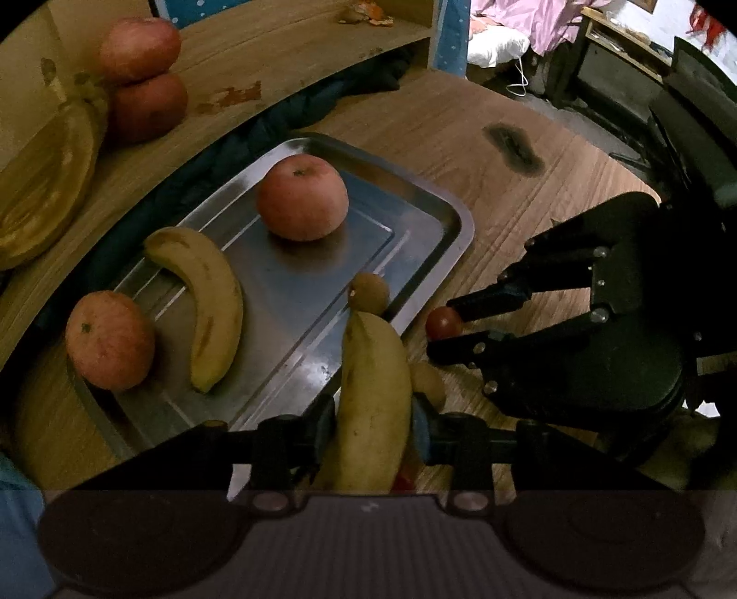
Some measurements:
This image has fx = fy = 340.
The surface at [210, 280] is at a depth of 20 centimetres.
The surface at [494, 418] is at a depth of 20 centimetres.
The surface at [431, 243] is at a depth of 26 centimetres.
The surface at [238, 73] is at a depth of 26 centimetres.
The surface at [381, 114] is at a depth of 33 centimetres.
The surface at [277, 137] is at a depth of 28 centimetres.
